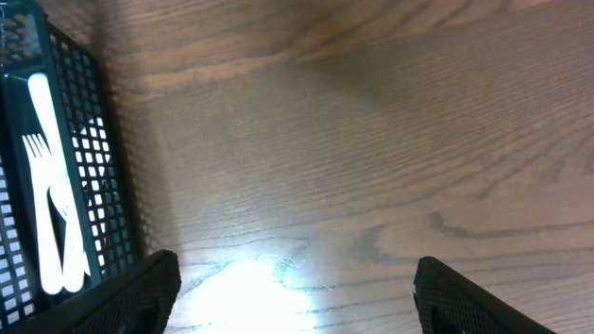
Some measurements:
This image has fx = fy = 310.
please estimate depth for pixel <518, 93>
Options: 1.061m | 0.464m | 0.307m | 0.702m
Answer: 0.307m
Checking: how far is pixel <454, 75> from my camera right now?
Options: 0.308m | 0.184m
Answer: 0.308m
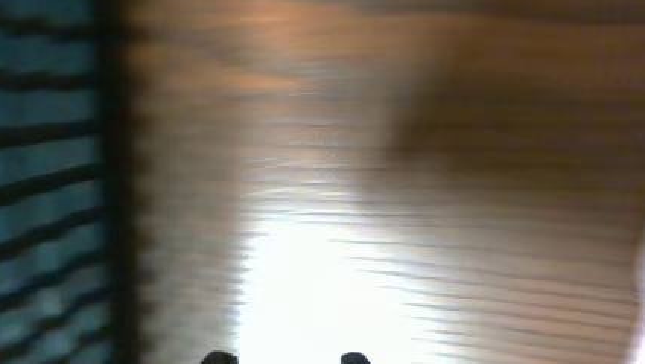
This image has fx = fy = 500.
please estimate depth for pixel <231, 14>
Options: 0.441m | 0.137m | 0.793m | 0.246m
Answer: 0.137m
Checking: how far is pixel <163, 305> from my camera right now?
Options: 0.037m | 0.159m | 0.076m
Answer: 0.159m
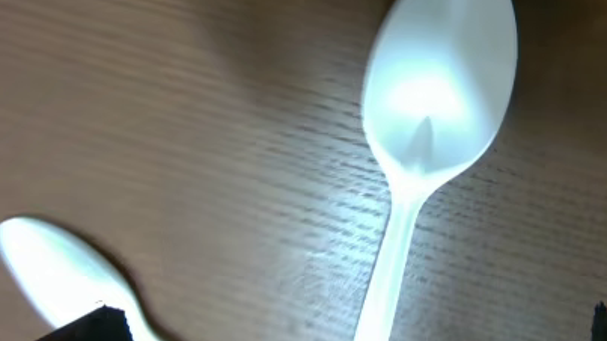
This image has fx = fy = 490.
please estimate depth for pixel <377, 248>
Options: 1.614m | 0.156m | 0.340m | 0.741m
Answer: 0.156m
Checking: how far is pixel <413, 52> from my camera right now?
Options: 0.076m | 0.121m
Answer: 0.121m
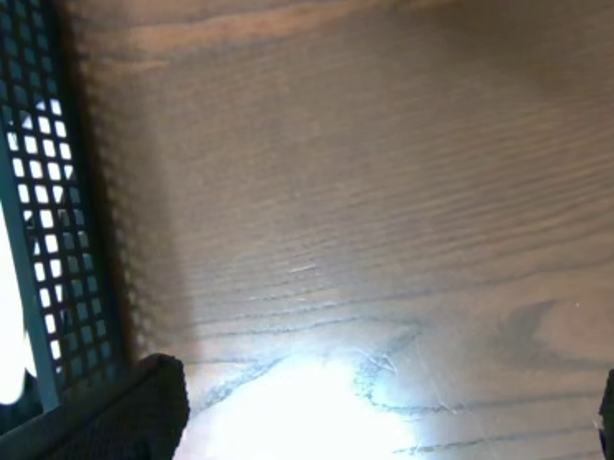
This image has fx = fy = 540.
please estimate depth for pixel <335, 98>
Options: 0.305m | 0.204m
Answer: 0.305m
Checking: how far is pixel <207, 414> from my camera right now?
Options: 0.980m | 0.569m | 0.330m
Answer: 0.330m
